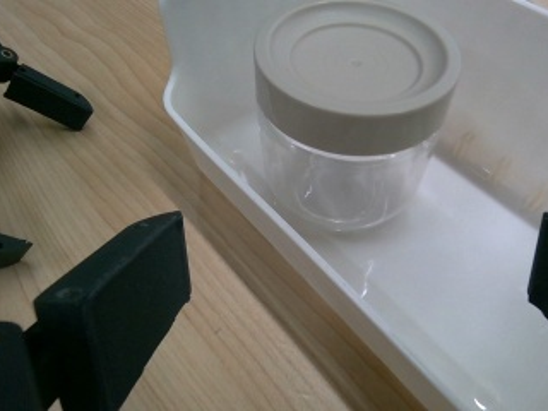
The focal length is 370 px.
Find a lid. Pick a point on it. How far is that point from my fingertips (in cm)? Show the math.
Where the fingertips would meet: pixel (354, 226), depth: about 11.2 cm
Lid: pixel (357, 60), depth: about 14.5 cm
Forward = object depth - fingertip depth = 14.5 - 11.2 = 3.3 cm
Right of the fingertips: about 0.4 cm
Down from the fingertips: about -6.3 cm
Distance = sqrt(forward^2 + right^2 + down^2) = sqrt(3.3^2 + 0.4^2 + (-6.3)^2) = 7.1 cm
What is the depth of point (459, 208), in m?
0.209
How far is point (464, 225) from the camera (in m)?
0.203
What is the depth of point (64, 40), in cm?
29.4
